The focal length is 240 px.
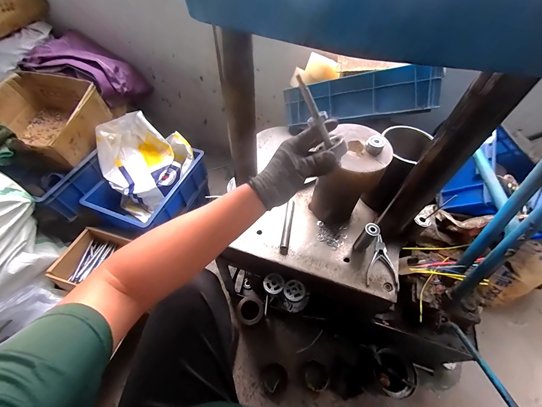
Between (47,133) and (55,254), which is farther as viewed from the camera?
(47,133)

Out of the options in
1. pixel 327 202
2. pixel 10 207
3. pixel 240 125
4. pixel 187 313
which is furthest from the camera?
pixel 10 207

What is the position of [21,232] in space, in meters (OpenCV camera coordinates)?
(-0.744, 0.087, 0.725)

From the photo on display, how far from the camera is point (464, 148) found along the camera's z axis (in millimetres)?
393

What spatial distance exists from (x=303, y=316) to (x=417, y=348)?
0.373 metres

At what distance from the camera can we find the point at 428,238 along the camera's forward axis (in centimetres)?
71.6

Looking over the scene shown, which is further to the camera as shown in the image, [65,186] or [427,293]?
[65,186]

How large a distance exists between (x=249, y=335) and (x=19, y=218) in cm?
79.5

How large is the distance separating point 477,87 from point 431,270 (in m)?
0.458

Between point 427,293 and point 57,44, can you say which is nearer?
point 427,293

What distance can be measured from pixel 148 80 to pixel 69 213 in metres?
0.757

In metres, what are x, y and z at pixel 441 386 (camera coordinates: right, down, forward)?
(0.562, 0.601, 0.802)

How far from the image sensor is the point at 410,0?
9.44 inches

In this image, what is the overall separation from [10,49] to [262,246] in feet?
4.529

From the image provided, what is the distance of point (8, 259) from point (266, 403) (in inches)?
34.30

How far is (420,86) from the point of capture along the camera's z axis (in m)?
0.625

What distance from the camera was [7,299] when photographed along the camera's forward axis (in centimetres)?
71.4

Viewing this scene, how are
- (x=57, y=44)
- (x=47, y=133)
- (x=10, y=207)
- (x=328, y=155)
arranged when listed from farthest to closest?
(x=57, y=44) → (x=47, y=133) → (x=10, y=207) → (x=328, y=155)

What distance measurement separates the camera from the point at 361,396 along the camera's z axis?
78.1 cm

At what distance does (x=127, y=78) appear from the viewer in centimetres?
104.3

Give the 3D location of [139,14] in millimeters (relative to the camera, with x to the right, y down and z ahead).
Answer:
(-567, -812, 1051)

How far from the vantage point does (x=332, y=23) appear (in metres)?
0.272

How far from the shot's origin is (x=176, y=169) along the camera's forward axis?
3.235 feet
